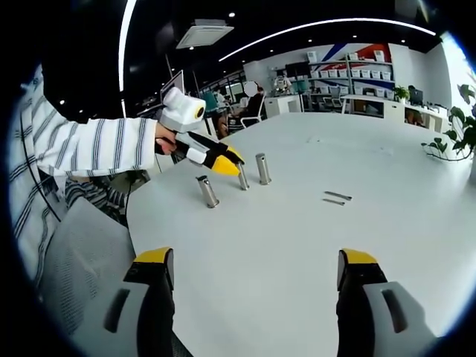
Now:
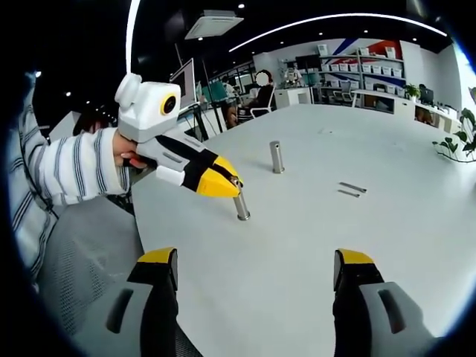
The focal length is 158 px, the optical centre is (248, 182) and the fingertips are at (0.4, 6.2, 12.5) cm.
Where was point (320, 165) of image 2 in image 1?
[307, 175]
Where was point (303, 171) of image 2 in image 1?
[290, 181]
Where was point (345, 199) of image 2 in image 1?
[331, 208]
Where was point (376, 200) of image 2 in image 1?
[362, 207]
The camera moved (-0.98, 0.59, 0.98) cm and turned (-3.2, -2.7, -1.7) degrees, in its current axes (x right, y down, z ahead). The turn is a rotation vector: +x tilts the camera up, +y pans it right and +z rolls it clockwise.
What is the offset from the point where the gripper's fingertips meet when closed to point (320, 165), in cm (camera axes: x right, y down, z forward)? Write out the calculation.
Match in image 1: (307, 175)
Lens distortion: small
With the camera's turn undone = (307, 175) rotated by (3.2, 2.7, 1.7) degrees = (316, 168)
Disparity in x = 316 - 320 = -4 px, too small to triangulate
Depth ≈ 31.3 cm
Right of the camera ≈ 15.6 cm
Down from the camera ≈ -3.7 cm
Offset = (right, down, depth) - fingertips = (15.6, -3.7, 31.3) - (0.4, 6.2, 12.5) = (15.2, -9.9, 18.8) cm
If I closed now, would that point be between the fingertips? no
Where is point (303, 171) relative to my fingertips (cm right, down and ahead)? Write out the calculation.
Match in image 1: (290, 181)
Lens distortion: small
With the camera's turn undone = (290, 181) rotated by (3.2, 2.7, 1.7) degrees = (298, 173)
Disparity in x = 298 - 303 = -5 px, too small to triangulate
Depth ≈ 31.0 cm
Right of the camera ≈ 11.4 cm
Down from the camera ≈ -2.3 cm
Offset = (right, down, depth) - fingertips = (11.4, -2.3, 31.0) - (0.4, 6.2, 12.5) = (11.0, -8.5, 18.5) cm
If I closed now, would that point be between the fingertips? no
